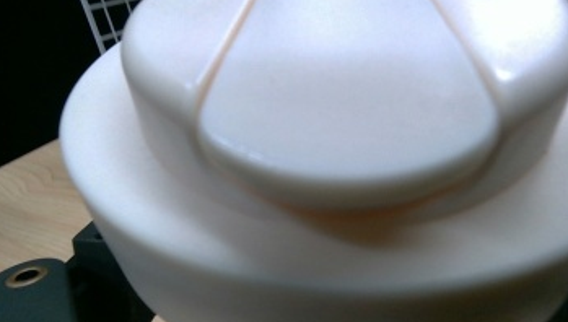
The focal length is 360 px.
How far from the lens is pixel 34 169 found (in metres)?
0.419

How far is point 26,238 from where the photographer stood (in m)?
0.317

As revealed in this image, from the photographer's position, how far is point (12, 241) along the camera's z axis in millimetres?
315

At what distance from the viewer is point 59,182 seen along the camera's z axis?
0.387 metres
